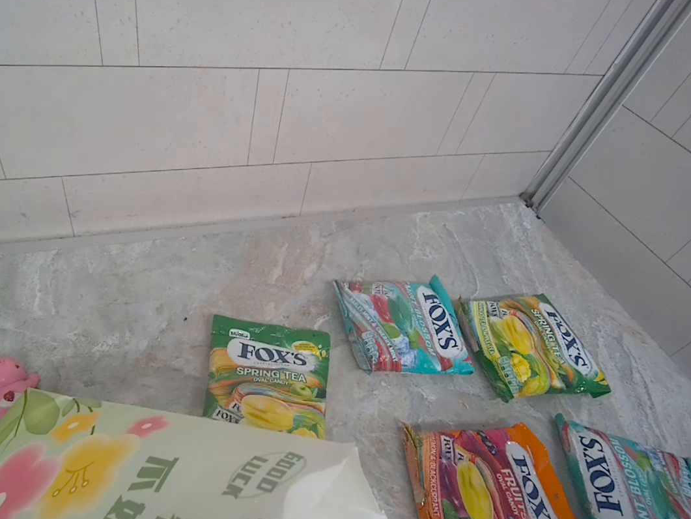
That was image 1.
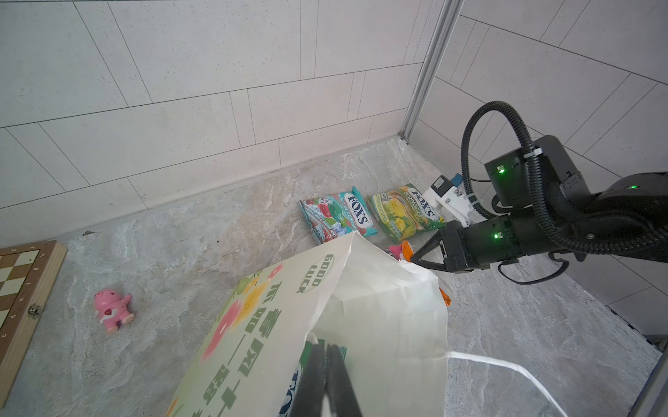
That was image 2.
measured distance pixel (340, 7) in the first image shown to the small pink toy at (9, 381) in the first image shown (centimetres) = 50
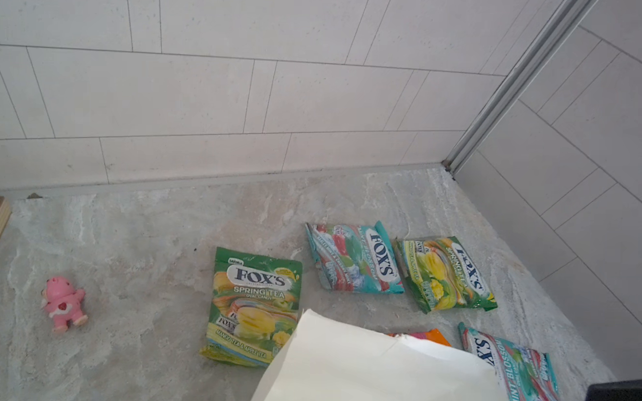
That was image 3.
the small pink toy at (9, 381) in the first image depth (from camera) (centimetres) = 34
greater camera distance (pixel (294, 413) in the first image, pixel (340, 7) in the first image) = pixel (340, 7) in the first image
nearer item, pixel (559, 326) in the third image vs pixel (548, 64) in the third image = pixel (559, 326) in the third image
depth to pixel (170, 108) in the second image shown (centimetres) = 44
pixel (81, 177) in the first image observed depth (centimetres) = 49
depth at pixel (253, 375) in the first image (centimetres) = 43
